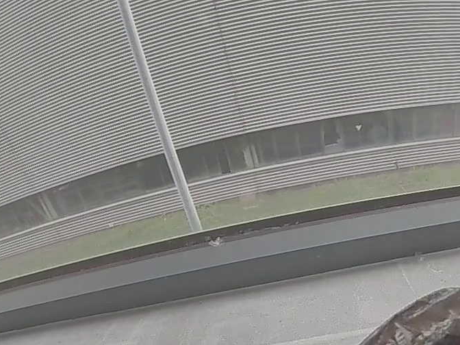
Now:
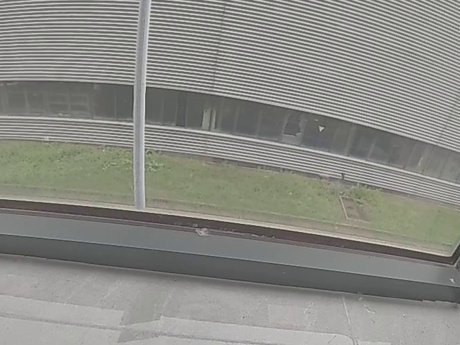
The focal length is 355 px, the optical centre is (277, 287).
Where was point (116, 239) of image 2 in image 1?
[131, 277]
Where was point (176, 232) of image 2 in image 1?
[192, 251]
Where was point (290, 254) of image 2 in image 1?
[322, 233]
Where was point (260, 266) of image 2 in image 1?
[290, 258]
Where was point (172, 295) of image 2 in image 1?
[200, 319]
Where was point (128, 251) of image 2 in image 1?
[145, 286]
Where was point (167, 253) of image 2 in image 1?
[184, 275]
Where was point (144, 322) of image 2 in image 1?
out of view
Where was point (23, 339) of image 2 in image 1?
out of view
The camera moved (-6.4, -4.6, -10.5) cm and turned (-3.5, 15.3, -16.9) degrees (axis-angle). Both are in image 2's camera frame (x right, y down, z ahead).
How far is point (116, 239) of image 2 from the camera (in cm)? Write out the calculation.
Match in image 1: (131, 277)
Lens distortion: too large to triangulate
Estimated depth ≈ 52.3 cm
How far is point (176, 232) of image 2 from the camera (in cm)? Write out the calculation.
Match in image 1: (192, 251)
Lens distortion: small
With the camera's turn undone = (192, 251) rotated by (3.5, -15.3, 16.9) degrees = (102, 183)
Parallax in x = 102 - 176 = -74 px
Pixels from centre = 102 - 277 = -175 px
Depth = (focal length · move right - pixels from centre · move ahead) / parallax = (355 · (-6.4) - (-175) · (-10.5)) / (-74) = (-2272 - 1837.5) / (-74) = -4109.5 / (-74) = 55.5 cm
